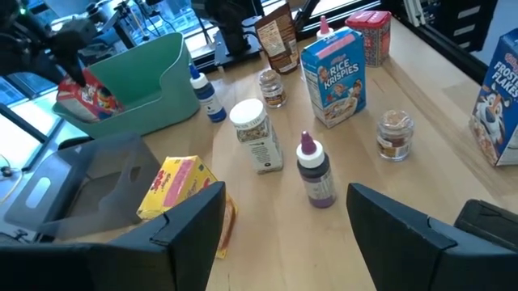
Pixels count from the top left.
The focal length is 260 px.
Prompt: Tell me how wide the white-capped jar near (248,116) is. Measure in meters.
Response: ~0.046 m

Prompt: Tell me how wide the purple-capped bottle is. Measure in meters.
Response: ~0.033 m

Prompt: Say how far the purple-capped bottle near (313,165) is from the red box near (369,23). Measure in meters.
Response: ~0.305 m

Prompt: how far away is the purple-capped bottle from the camera in this shot
Measure in meters.
Response: ~0.271 m

Prompt: How far apart are the yellow box near (184,176) and the white-capped jar near (248,116) in real space, point to point (meters)?
Response: ~0.109 m

